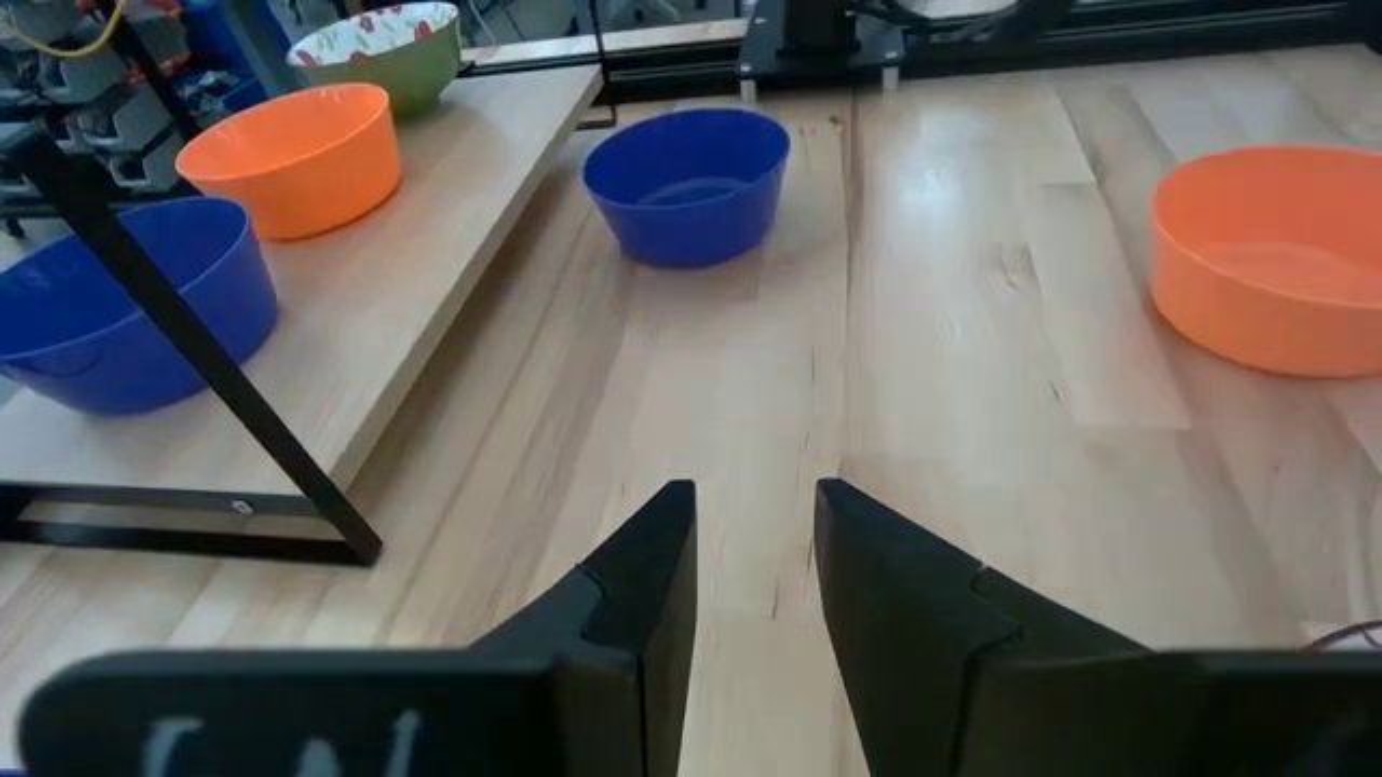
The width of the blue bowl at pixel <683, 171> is 11.3cm.
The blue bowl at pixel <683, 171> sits 45.3cm from the camera.
